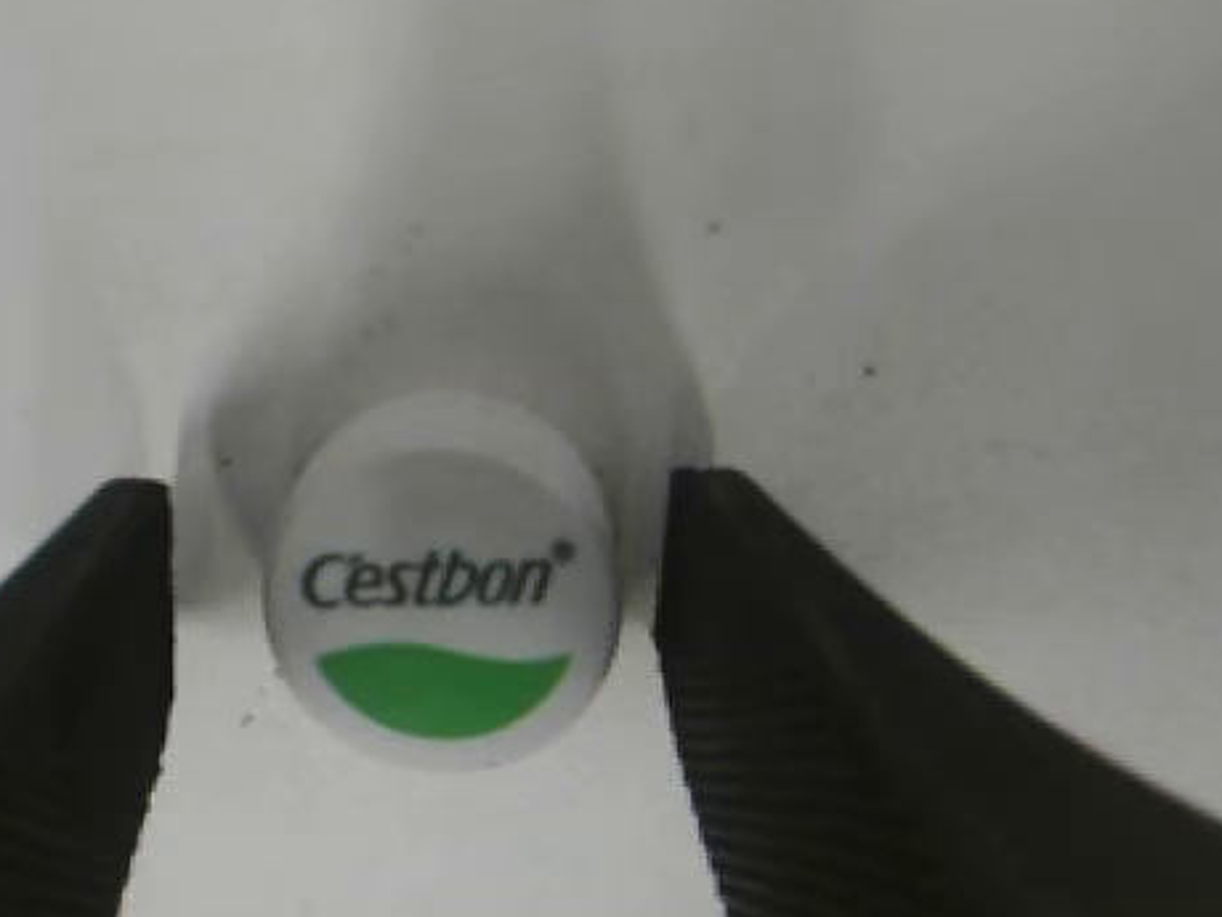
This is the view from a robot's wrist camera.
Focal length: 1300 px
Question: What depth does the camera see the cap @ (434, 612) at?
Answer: Roughly 100 mm.

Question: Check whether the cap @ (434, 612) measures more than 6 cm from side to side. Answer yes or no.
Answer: No.

